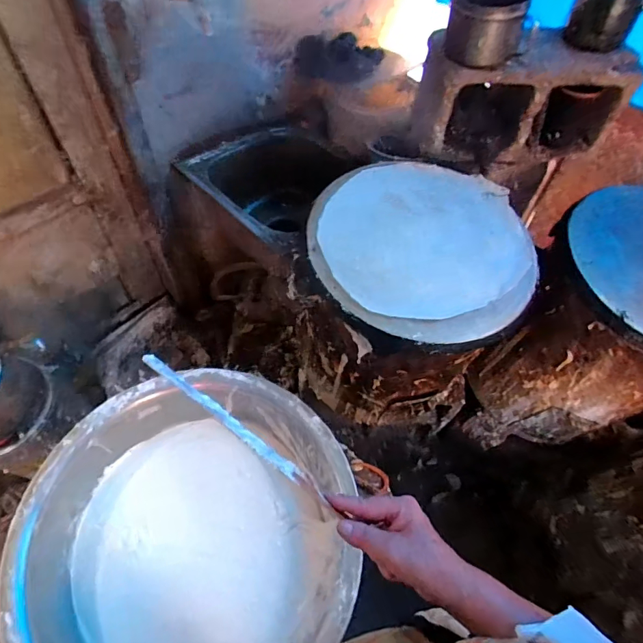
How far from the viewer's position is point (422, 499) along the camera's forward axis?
1421 mm

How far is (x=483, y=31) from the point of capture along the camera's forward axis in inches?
28.64

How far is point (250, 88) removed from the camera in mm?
1073

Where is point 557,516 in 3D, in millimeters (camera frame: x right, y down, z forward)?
(621, 514, 1160)

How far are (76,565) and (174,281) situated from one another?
0.903 metres

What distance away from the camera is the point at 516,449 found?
1.312m

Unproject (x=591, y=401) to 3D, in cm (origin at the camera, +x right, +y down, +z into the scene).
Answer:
(55.0, 16.3, 89.2)

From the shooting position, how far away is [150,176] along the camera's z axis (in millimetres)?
1007

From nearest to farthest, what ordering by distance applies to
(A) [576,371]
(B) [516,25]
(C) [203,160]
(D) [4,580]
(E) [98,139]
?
(D) [4,580], (B) [516,25], (A) [576,371], (E) [98,139], (C) [203,160]

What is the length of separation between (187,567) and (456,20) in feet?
3.423

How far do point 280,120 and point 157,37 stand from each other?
1.284 feet

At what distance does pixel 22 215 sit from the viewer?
0.996 m

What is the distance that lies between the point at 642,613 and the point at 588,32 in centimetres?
120.9

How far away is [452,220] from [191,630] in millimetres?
776

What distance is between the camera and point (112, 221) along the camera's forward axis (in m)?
1.185

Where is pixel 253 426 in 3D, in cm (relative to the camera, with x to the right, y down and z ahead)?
(-13.4, 20.7, 86.7)

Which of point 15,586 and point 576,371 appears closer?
point 15,586

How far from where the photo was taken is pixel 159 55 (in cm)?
86.0

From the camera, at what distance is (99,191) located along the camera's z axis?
1.079 meters

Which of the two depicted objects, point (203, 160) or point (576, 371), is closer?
point (576, 371)

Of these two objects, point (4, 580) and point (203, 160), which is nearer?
point (4, 580)

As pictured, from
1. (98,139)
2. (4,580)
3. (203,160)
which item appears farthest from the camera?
(203,160)

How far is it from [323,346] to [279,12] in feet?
2.547
